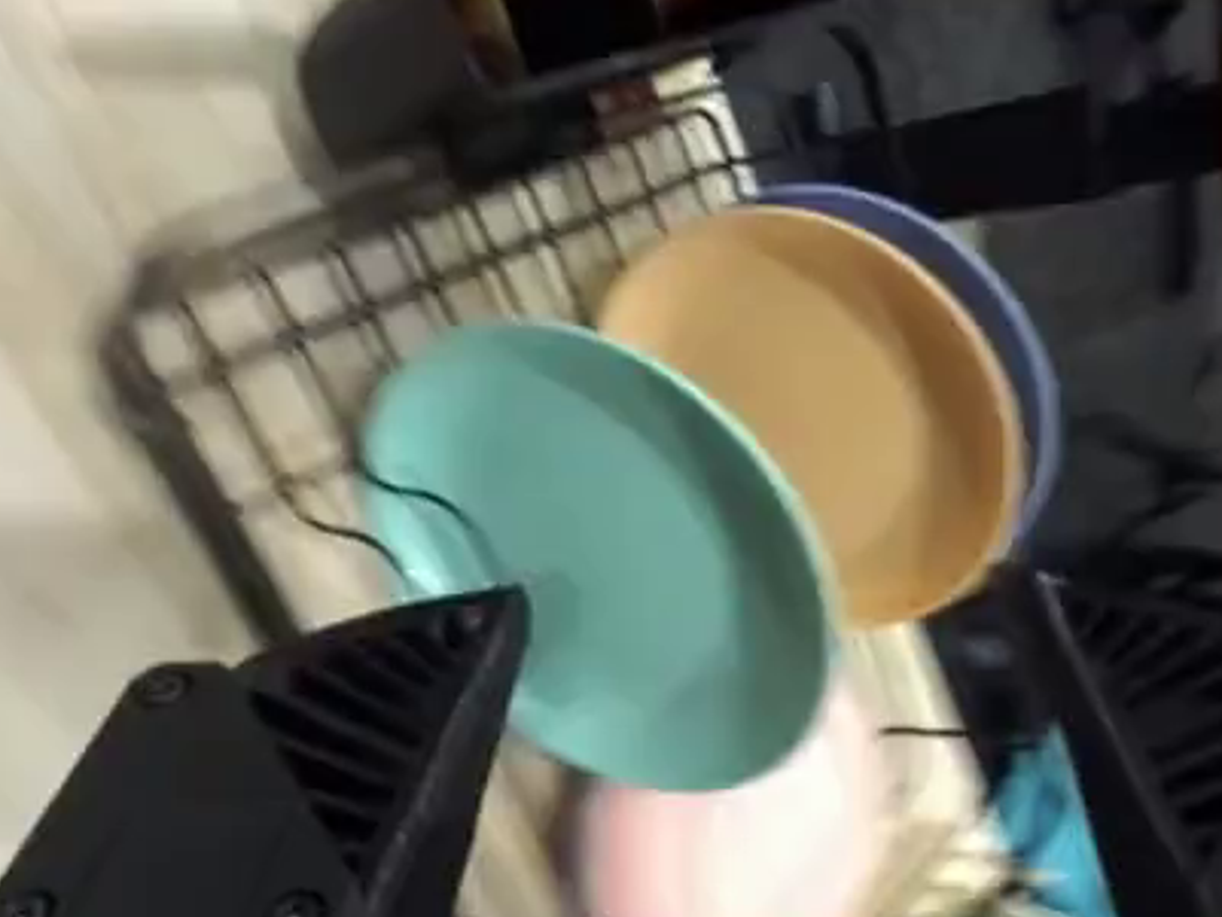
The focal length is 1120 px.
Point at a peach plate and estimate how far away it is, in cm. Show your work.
Pixel: (830, 397)
Edges: (699, 221), (990, 562)
Size in pixels = √((990 - 699)² + (562 - 221)²) = 448 px
True size ≈ 16.6 cm
Distance from the camera = focal length × true size / size in pixels = 1120 × 16.6 / 448 = 41.5 cm
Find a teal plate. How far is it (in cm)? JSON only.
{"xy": [604, 549], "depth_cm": 35.8}
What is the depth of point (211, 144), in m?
0.357
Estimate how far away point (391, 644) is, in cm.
16.6
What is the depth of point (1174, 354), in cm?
313.7
